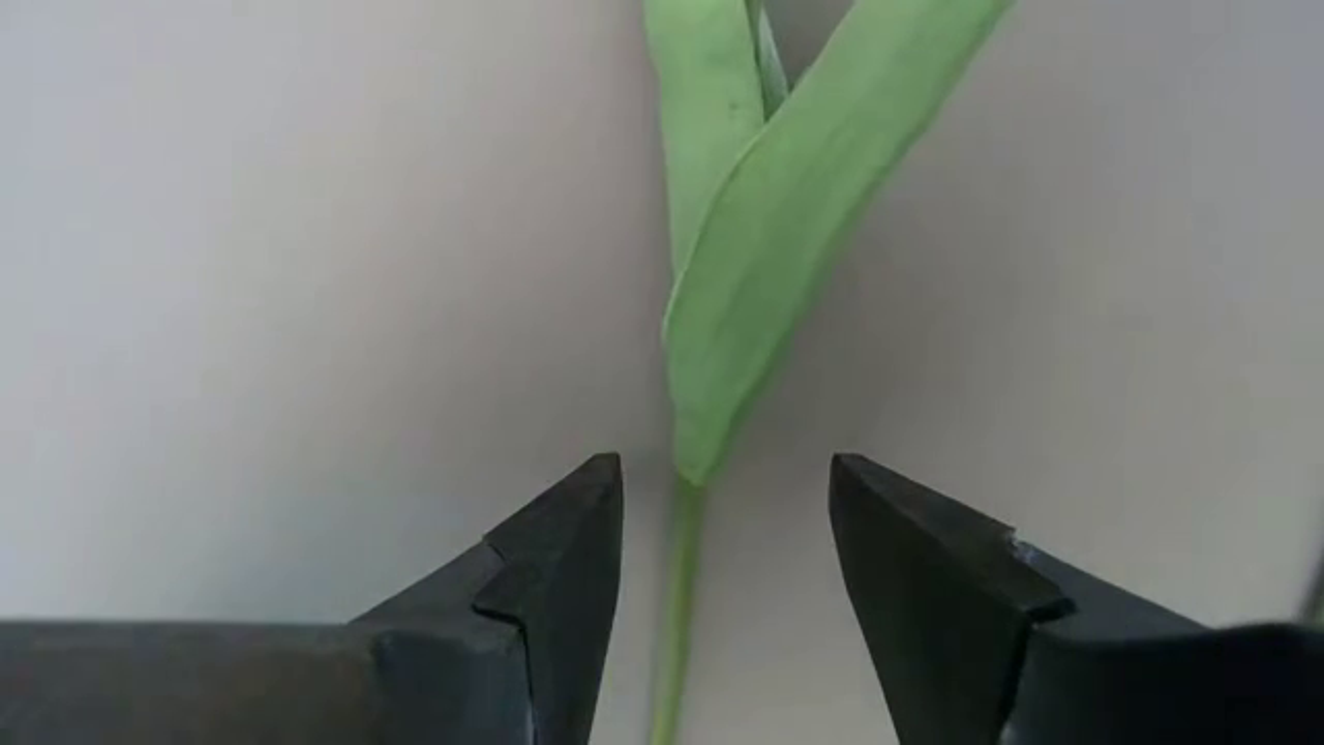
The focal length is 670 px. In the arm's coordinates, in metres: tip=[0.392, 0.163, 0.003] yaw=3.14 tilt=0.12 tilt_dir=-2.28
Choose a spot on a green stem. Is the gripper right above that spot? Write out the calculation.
Green stem: pixel (687, 524)
Going straight down, the gripper lands at: (721, 473)
Offset right in the picture ≈ -0.006 m
Offset up in the picture ≈ -0.012 m
Picture right, in the arm's axes = (cos(yaw), sin(yaw)) = (cos(3.14), sin(3.14)) = (-1.000, 0.002)
Picture up, in the arm's axes = (-sin(yaw), cos(yaw)) = (-0.002, -1.000)
Move = offset right × picture right + offset up × picture up = -0.006 × (-1.000, 0.002) + (-0.012) × (-0.002, -1.000) = (0.006, 0.012) m
New position = tip + move = (0.392, 0.163) + (0.006, 0.012) = (0.398, 0.175) m
Length of the move = √(0.006² + 0.012²) = 0.013 m
Lined up (within 0.02 m)? 0.013 < 0.02, so yes
